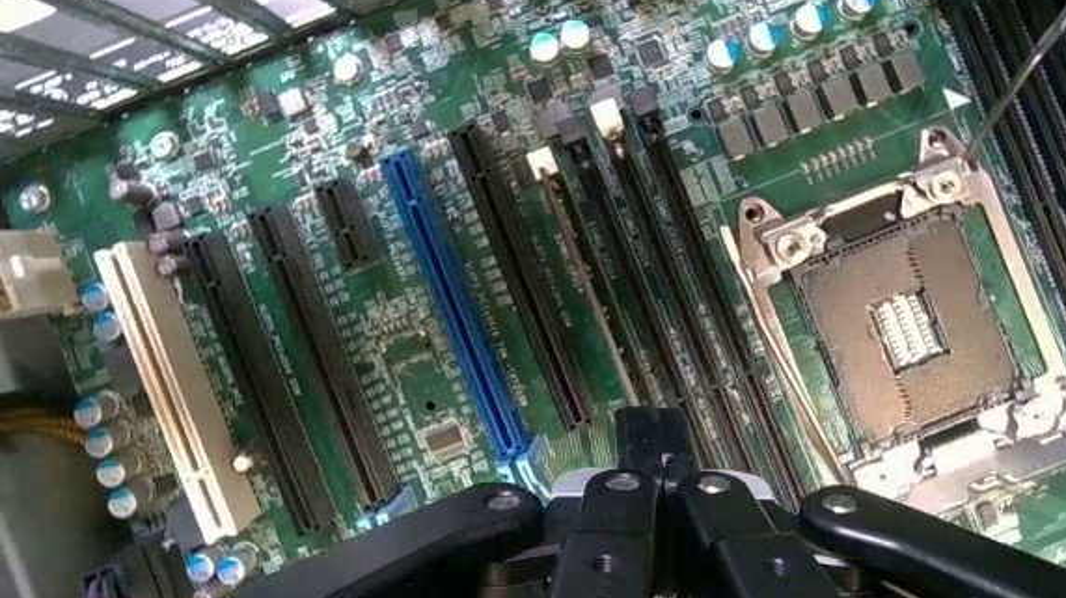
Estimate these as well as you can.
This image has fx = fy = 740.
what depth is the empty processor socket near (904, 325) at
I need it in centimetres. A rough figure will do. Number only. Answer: 21
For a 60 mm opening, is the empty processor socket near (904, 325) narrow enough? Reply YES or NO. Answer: YES
